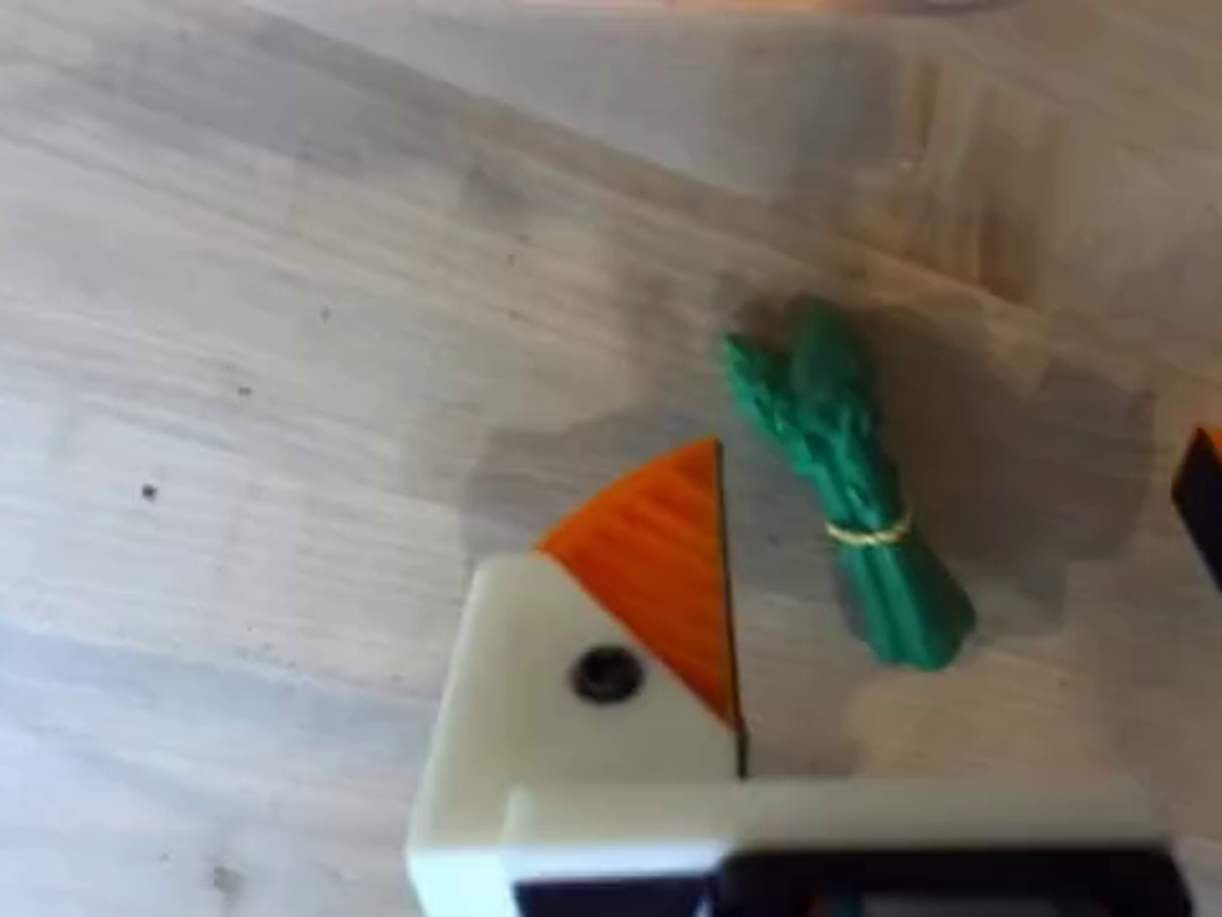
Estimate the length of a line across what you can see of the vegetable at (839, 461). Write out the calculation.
Real span: about 8.9 cm
Edges: (784, 341), (936, 669)
Apparent span = sqrt((936 - 784)^2 + (669 - 341)^2) = 362 px
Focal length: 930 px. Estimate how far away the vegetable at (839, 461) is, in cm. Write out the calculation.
Distance from the camera = focal length * real span / apparent span = 930 * 8.9 / 362 = 22.9 cm
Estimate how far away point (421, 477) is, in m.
0.212
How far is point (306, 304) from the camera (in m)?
0.201
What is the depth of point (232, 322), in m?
0.198
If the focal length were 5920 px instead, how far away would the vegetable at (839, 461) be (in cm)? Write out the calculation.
Distance from the camera = focal length * real span / apparent span = 5920 * 8.9 / 362 = 145.5 cm
